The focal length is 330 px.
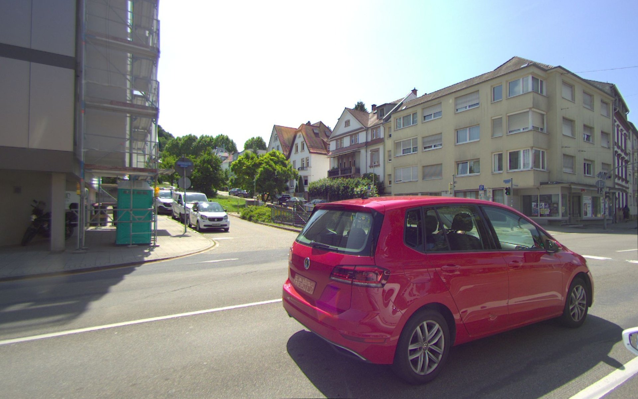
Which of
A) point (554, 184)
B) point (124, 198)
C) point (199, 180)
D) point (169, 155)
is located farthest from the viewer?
point (169, 155)

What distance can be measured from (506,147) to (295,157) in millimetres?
41296

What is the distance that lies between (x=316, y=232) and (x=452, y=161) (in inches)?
1208

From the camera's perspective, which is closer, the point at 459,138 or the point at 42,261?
the point at 42,261

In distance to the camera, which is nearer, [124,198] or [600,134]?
[124,198]

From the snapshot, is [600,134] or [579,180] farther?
[600,134]

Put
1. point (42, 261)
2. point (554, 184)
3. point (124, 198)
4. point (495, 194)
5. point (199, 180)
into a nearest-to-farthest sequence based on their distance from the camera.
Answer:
1. point (42, 261)
2. point (124, 198)
3. point (554, 184)
4. point (495, 194)
5. point (199, 180)

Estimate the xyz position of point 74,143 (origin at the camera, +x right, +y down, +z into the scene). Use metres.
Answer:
(-7.97, -1.80, 10.57)

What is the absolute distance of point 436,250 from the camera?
294 cm

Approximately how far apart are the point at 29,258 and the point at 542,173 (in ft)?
104

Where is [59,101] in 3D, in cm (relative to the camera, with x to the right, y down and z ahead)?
(-792, -292, 988)

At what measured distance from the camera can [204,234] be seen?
1485cm

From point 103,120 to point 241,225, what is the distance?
34.5 feet

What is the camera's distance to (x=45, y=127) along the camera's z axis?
31.8 feet

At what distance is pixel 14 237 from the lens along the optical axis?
11284 mm

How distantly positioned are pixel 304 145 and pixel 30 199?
164 ft

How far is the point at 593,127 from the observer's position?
3127 centimetres

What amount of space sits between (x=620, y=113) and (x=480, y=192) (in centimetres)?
3077

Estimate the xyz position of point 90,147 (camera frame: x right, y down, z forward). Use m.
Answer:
(-7.49, -1.69, 10.62)

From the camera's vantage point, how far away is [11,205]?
11207 mm

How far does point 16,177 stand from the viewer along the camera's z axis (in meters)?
11.4

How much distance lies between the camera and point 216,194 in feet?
152

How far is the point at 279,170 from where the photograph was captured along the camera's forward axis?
34.1 meters
